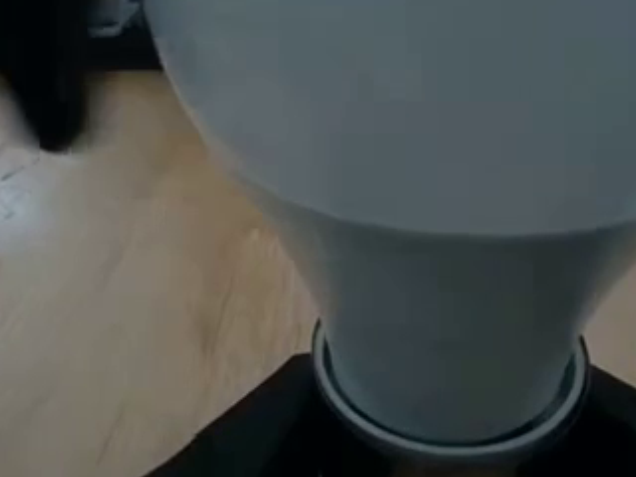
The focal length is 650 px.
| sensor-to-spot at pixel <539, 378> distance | 71 mm |
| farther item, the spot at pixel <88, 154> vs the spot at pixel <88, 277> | the spot at pixel <88, 154> |
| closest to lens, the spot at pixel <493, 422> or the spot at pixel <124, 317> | the spot at pixel <493, 422> |
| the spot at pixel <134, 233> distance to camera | 260 mm |
